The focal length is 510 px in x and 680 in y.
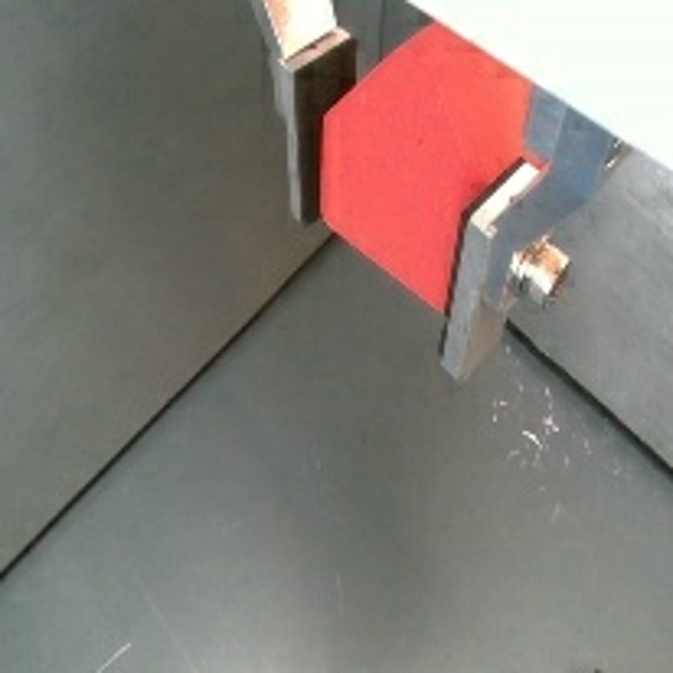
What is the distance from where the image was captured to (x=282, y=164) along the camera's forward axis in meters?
0.347

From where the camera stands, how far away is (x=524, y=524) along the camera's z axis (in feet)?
0.964

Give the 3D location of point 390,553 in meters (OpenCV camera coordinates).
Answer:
(0.031, 0.093, 0.286)

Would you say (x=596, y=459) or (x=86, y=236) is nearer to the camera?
(x=86, y=236)

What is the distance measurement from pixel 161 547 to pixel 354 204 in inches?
8.23

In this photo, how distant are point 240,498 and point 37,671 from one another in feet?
0.393

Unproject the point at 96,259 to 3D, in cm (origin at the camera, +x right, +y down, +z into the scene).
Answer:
(-13.3, -3.2, 29.0)

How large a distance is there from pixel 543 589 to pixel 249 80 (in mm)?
289

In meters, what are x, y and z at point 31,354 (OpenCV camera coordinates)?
(-0.162, 0.007, 0.275)

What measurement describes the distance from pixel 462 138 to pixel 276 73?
0.182 ft

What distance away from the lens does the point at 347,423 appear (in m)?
0.321

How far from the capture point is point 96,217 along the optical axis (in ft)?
0.943

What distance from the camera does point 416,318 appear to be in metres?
0.355

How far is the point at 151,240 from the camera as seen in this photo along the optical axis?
30.5 centimetres

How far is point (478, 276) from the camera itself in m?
0.111

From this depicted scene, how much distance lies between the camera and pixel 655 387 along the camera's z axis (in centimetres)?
30.2

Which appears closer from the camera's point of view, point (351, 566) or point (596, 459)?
point (351, 566)

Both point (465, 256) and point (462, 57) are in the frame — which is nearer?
point (465, 256)

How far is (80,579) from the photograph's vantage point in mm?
280

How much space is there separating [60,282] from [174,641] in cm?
15.7

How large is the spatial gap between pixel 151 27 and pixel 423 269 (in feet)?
0.762

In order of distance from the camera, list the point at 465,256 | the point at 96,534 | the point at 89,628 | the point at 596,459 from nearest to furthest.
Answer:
the point at 465,256, the point at 89,628, the point at 96,534, the point at 596,459

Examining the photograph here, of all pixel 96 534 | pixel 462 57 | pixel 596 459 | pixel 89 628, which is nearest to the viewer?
pixel 462 57
